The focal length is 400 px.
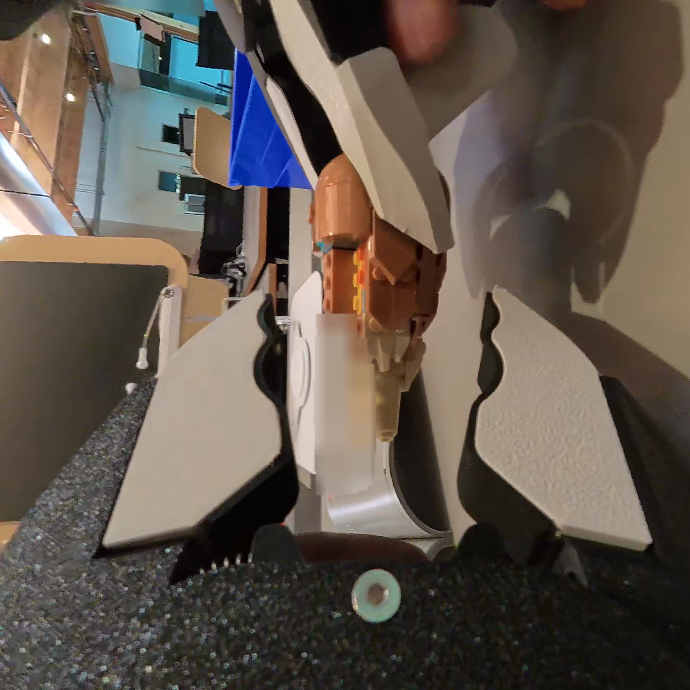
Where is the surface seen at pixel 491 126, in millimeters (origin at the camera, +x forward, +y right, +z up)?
(181, 72, 105)

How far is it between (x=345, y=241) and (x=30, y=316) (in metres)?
0.52

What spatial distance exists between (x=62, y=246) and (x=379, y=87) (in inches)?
21.51

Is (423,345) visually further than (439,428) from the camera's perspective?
No

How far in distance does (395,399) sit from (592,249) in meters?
0.09

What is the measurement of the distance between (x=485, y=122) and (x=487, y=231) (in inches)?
2.16

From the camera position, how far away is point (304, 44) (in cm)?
10.5

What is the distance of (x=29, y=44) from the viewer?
4731 mm

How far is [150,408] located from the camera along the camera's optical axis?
0.09 meters

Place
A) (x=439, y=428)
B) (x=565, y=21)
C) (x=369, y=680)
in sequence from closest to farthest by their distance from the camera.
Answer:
(x=369, y=680), (x=565, y=21), (x=439, y=428)

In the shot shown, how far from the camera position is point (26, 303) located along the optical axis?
0.51 m

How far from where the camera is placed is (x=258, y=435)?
0.259 ft

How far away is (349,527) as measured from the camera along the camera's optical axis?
0.29 meters

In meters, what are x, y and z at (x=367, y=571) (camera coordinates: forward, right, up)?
(0.054, 0.004, -0.029)

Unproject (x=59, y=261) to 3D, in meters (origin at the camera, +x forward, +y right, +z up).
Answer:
(0.511, -0.336, 0.103)

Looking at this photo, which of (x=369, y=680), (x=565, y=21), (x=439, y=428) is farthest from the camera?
(x=439, y=428)

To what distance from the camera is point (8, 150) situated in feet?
11.81

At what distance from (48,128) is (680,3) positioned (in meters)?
6.84

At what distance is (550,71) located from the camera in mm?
146

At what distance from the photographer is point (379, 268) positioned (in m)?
0.12

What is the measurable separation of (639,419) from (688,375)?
0.04 metres

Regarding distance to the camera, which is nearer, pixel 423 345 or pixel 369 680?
pixel 369 680
